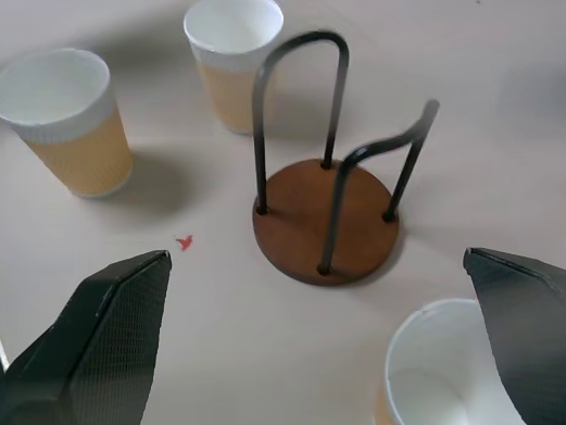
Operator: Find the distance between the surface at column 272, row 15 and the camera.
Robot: Around 12.6 inches.
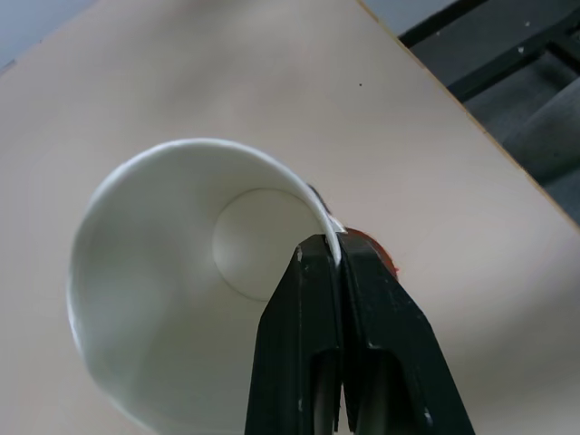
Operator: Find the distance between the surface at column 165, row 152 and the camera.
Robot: Around 3.2 inches.
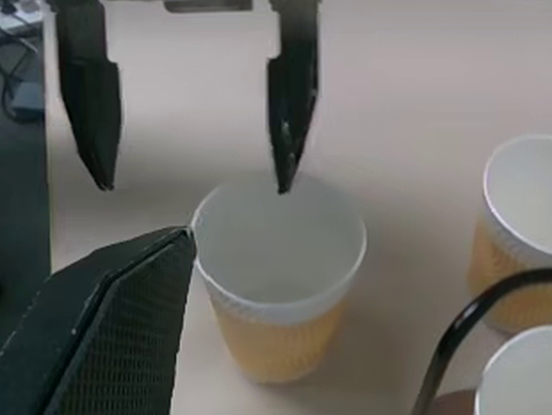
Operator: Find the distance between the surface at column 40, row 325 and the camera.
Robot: Around 2.9 inches.
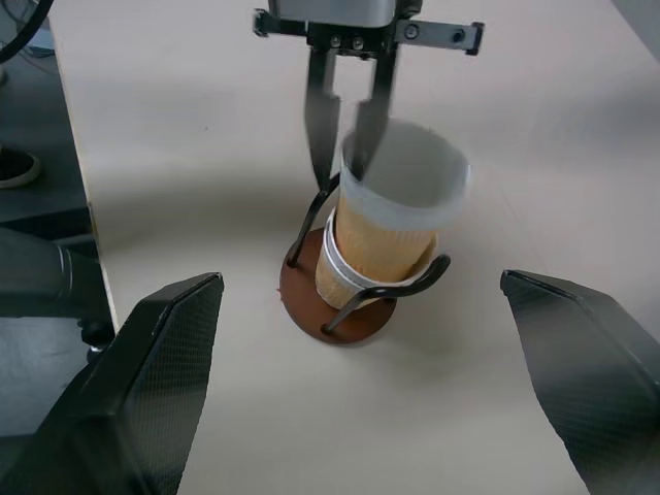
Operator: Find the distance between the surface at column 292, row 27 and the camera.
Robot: Around 7.3 inches.
